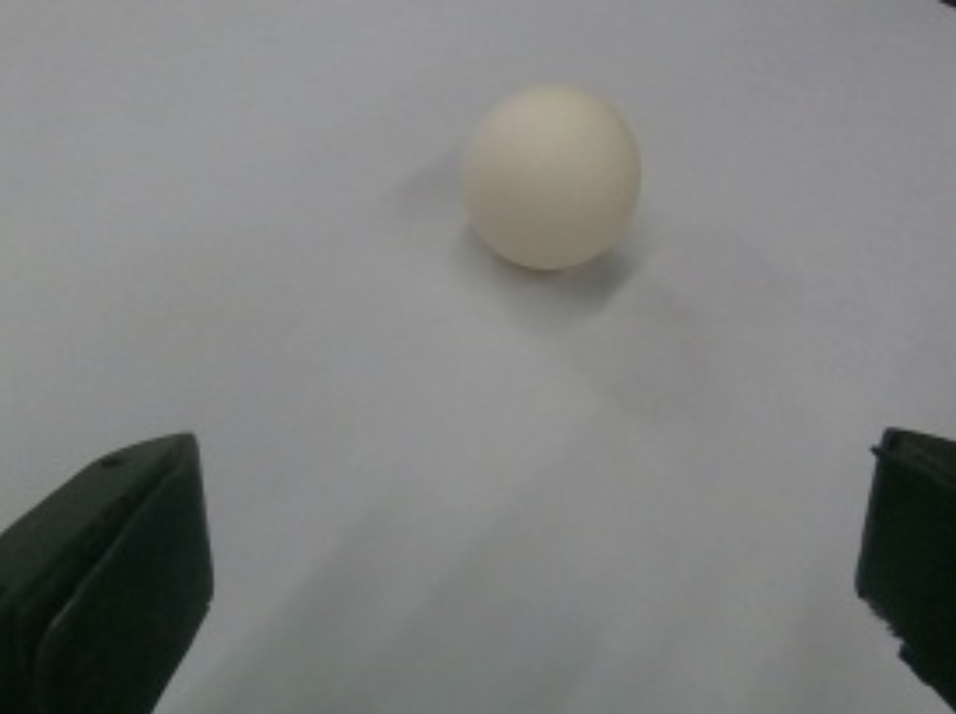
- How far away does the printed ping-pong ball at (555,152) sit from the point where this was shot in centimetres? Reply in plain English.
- From where the picture was taken, the printed ping-pong ball at (555,152) is about 15.2cm away.
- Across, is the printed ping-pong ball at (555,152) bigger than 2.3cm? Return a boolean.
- true
